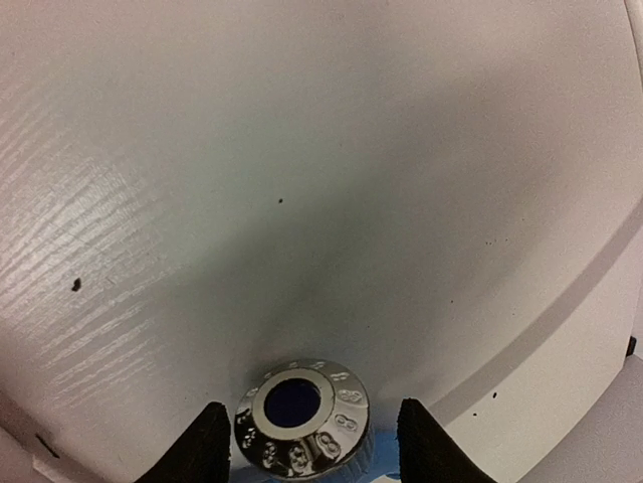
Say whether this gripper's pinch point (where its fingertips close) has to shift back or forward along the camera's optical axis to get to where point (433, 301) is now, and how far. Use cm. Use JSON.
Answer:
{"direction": "forward", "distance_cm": 2.5}

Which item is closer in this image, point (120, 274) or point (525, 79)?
point (120, 274)

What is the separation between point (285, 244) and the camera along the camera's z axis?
9.4 centimetres

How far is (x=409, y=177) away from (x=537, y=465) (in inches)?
14.58

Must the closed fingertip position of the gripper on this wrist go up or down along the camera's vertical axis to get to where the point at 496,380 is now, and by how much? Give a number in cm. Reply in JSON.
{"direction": "down", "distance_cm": 2.2}

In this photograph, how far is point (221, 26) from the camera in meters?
0.07

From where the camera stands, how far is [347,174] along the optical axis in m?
0.09

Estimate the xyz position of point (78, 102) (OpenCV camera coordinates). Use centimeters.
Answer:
(-5.6, -3.3, 6.5)

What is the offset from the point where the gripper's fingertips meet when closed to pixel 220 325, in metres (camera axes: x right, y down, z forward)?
(-0.029, -0.028, 0.001)

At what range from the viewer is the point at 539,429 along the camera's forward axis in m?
0.21

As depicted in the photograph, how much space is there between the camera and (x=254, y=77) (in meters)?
0.08

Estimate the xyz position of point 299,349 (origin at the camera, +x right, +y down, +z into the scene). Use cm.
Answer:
(-0.4, 3.4, 10.6)

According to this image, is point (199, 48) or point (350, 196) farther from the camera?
point (350, 196)

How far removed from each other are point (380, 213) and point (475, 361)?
0.09 meters

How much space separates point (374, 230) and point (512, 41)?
89 mm

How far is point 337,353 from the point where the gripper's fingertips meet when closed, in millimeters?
23

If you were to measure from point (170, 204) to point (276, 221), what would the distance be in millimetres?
28

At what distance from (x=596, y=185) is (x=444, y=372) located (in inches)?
5.03

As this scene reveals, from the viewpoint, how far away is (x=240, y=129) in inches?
3.17

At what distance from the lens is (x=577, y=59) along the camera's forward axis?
0.367ft

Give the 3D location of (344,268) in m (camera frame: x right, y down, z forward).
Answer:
(0.009, 0.008, 0.102)

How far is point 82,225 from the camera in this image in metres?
0.07

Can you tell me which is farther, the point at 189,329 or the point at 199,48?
the point at 189,329

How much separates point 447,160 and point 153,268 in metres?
0.09

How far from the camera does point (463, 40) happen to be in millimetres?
92
